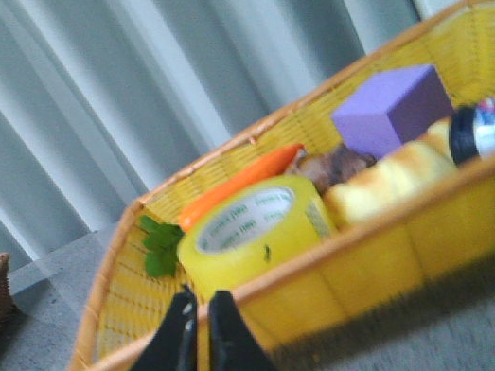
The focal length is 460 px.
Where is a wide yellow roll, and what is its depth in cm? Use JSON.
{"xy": [212, 253], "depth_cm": 31.5}
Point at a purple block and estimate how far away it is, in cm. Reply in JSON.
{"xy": [395, 106], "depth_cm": 34.3}
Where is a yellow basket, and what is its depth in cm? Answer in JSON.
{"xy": [380, 259], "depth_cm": 22.9}
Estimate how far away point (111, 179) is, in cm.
79.3
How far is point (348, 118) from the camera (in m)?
0.377
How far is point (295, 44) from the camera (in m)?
0.621
